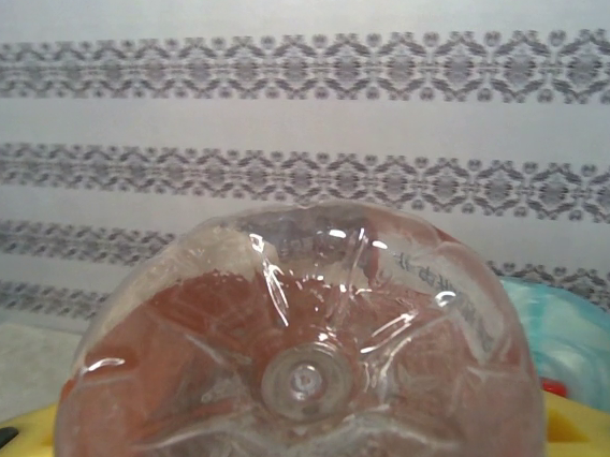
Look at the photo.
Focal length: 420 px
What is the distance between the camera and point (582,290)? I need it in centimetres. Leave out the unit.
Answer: 51.8
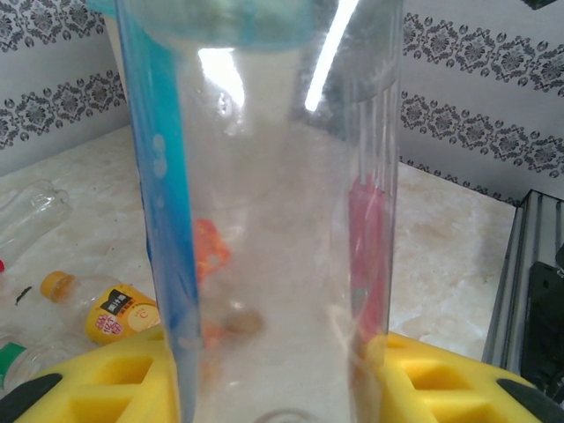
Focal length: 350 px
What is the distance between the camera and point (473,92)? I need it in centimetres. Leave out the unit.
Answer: 61.5
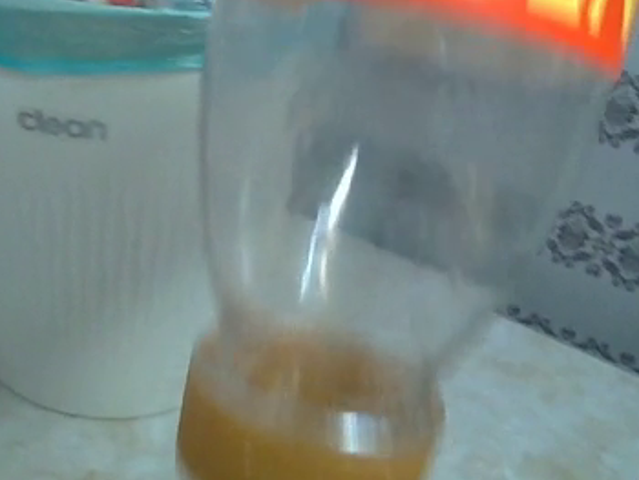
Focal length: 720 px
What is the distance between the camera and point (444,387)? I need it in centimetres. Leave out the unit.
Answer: 60.1
